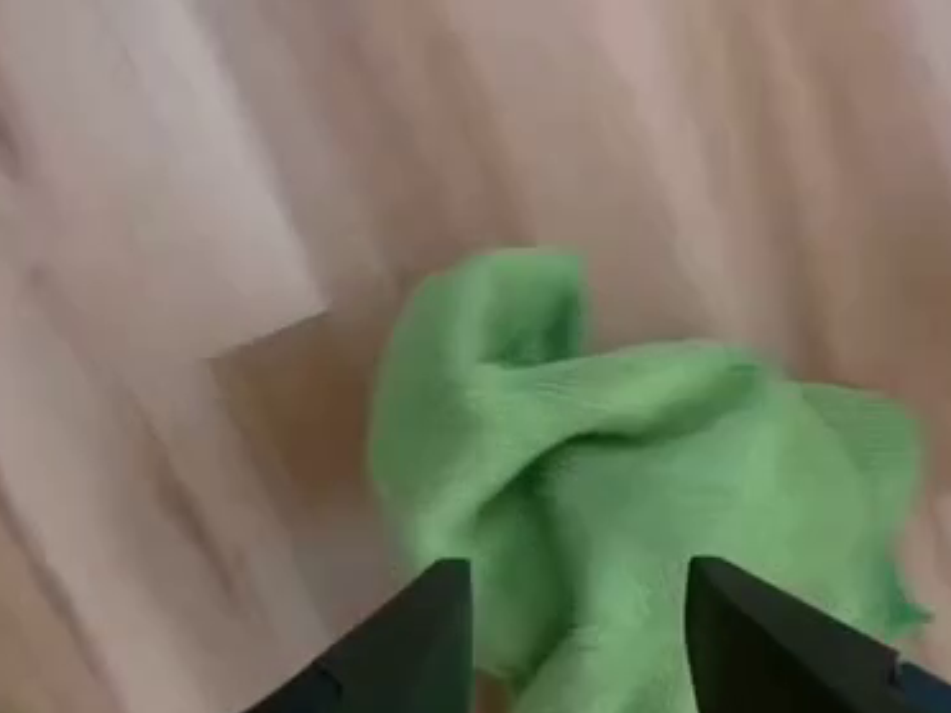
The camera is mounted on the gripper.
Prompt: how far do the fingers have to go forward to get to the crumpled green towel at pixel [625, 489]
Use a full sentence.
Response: The remaining forward travel before the fingers are even with the crumpled green towel at pixel [625, 489] is 5.5 centimetres.

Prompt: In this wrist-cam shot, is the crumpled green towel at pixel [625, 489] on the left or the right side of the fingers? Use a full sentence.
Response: The crumpled green towel at pixel [625, 489] is positioned to the gripper's right.

